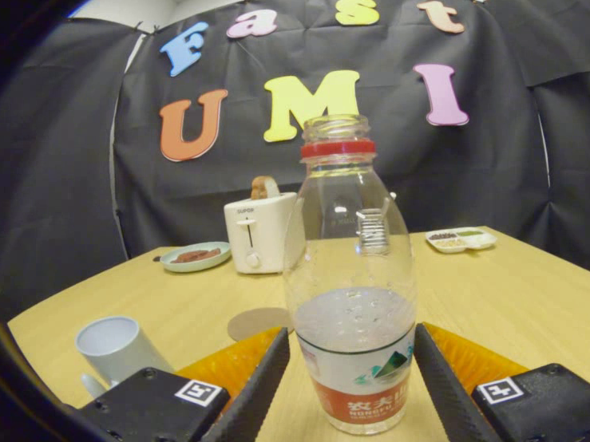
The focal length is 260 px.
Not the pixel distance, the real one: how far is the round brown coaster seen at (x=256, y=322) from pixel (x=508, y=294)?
I'd say 13.9 inches.
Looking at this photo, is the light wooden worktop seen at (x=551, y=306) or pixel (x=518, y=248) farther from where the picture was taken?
Pixel (x=518, y=248) is more distant.
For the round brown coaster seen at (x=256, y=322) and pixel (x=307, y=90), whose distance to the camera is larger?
Pixel (x=307, y=90) sits farther back.
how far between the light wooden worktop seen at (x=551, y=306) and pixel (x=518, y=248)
Approximately 10.5 inches.
